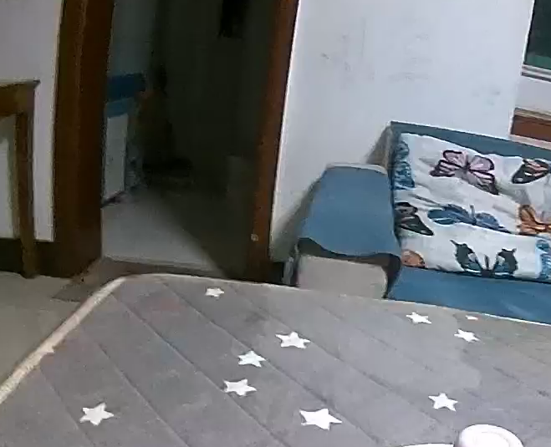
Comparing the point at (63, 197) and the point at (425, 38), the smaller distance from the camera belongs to the point at (425, 38).
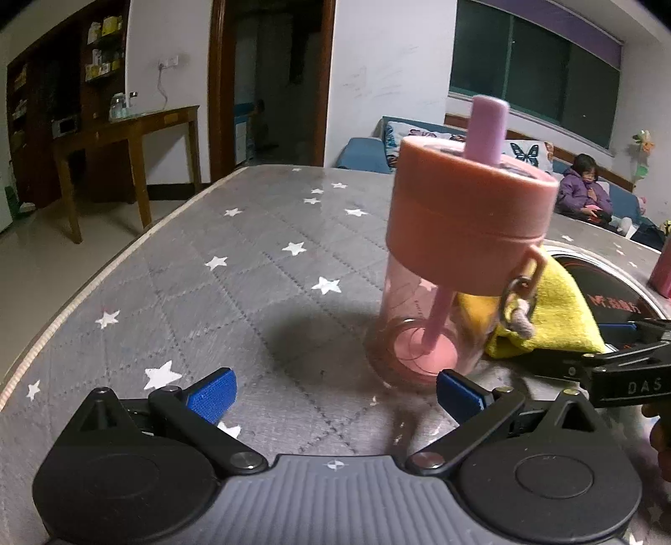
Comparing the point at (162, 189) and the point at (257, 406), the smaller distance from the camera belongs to the point at (257, 406).
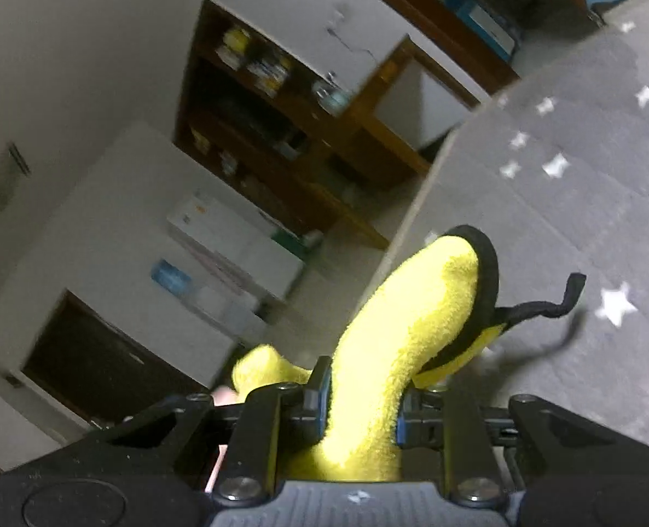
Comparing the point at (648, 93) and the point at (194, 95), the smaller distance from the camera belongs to the point at (648, 93).
